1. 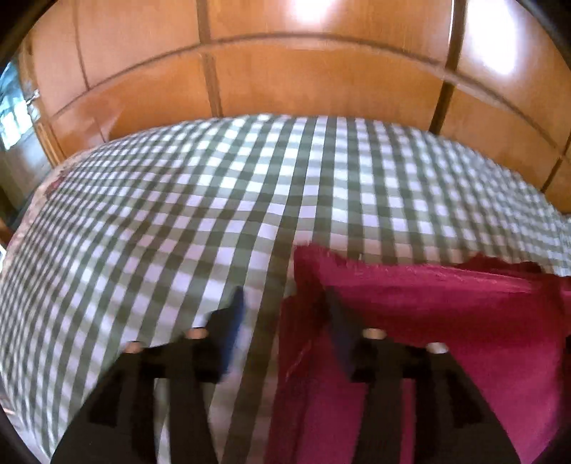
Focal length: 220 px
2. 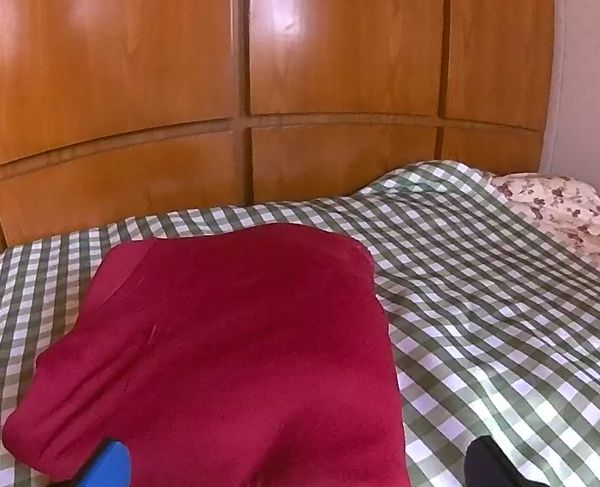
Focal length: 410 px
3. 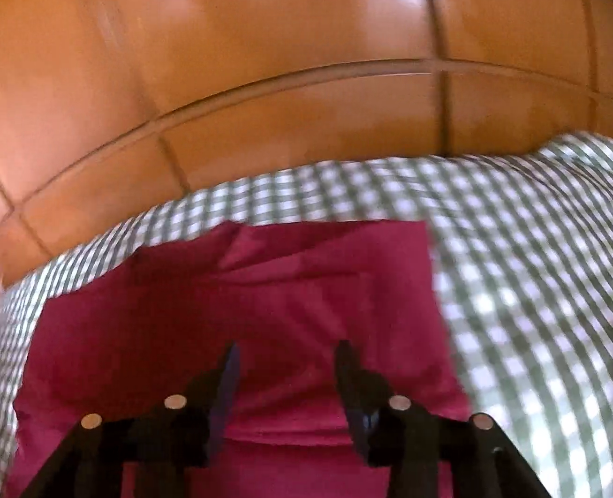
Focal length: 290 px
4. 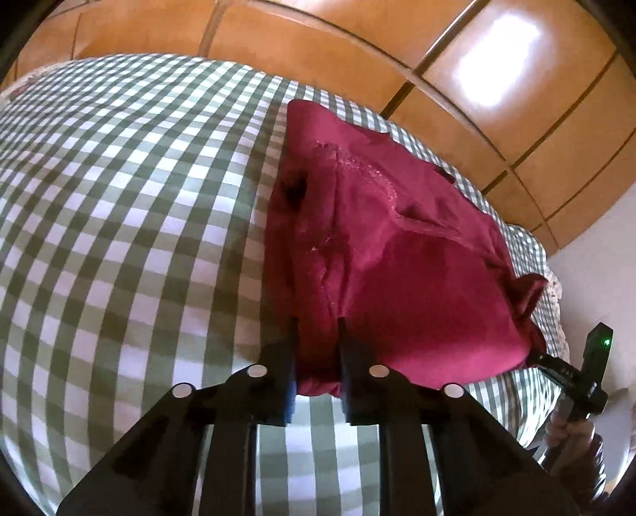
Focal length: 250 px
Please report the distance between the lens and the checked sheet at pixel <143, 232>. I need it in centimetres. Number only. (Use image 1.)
18.9
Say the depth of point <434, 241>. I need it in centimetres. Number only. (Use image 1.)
17.6
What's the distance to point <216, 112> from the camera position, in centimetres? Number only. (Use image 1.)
34.8
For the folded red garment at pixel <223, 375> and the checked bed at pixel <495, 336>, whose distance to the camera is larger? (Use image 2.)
checked bed
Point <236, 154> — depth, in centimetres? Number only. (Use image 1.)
25.4
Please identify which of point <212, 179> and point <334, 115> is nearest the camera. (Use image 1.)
point <212, 179>
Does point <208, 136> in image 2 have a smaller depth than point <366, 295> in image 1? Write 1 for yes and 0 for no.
0
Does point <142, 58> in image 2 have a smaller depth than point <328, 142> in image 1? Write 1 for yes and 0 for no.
0
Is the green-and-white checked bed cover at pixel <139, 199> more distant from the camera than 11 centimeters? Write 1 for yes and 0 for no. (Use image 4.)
1
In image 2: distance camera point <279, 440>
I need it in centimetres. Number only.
15.0
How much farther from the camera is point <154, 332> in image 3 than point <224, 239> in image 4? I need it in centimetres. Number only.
3.2
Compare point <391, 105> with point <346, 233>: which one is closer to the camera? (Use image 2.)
point <346, 233>
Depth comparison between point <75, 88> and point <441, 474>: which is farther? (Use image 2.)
point <75, 88>
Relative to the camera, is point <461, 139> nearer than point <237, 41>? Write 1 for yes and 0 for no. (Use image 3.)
0
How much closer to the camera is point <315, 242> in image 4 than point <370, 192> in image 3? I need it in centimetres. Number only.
15.0
